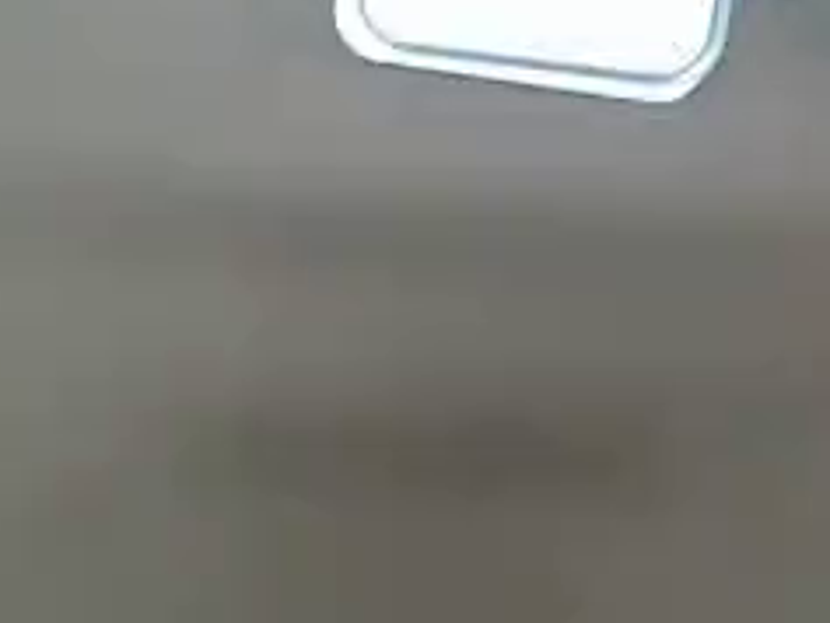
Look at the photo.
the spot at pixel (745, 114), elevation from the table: 0.0 inches.
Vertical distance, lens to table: 21.9 inches.
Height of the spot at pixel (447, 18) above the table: 1.1 inches.
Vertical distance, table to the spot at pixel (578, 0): 1.2 inches.
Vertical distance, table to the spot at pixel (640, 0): 1.3 inches.
